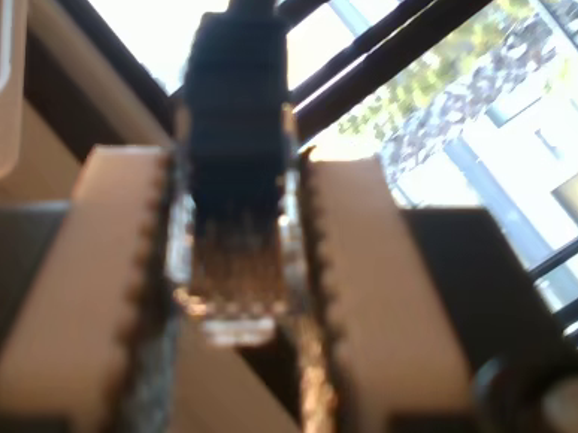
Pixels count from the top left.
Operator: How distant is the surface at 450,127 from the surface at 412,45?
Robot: 111.6 centimetres
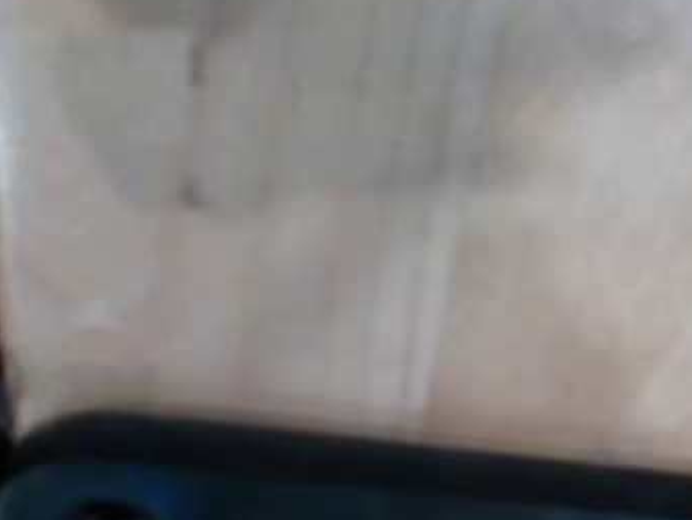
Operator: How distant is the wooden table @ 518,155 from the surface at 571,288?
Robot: 1.8 centimetres
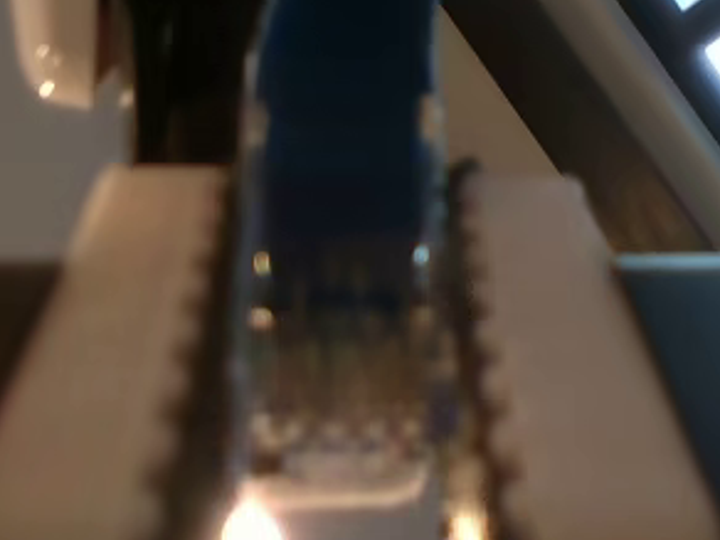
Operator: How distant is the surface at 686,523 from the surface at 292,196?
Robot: 4.5 centimetres
